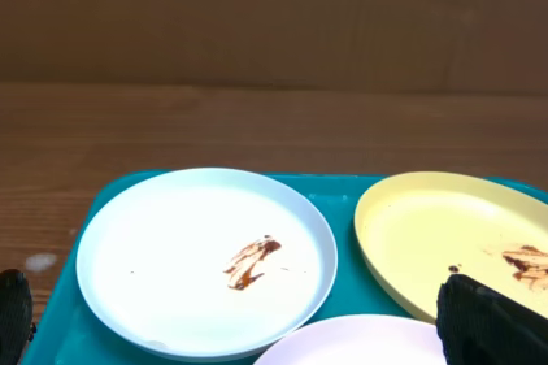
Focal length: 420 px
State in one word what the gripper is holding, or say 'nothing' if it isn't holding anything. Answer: Nothing
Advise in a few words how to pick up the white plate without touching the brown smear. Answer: Grip it by the clean rim
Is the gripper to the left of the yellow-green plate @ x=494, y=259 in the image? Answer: Yes
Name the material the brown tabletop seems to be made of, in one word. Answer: Wood
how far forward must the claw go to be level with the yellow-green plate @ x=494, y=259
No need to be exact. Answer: 185 mm
